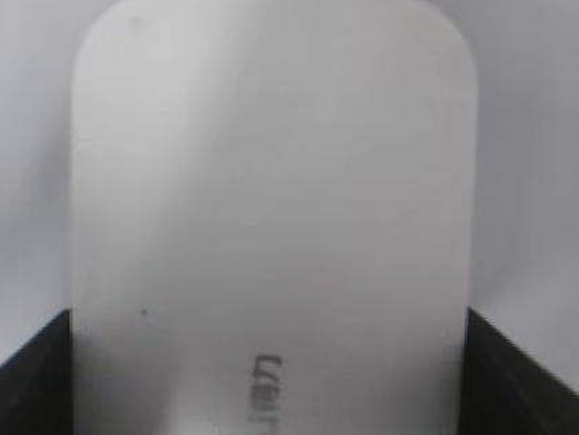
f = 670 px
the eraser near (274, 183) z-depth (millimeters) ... 100
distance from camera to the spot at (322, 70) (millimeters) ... 99
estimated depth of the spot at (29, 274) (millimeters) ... 135
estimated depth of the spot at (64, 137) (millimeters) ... 130
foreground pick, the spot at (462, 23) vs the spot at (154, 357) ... spot at (154, 357)
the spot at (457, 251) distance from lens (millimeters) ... 103
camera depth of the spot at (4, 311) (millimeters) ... 137
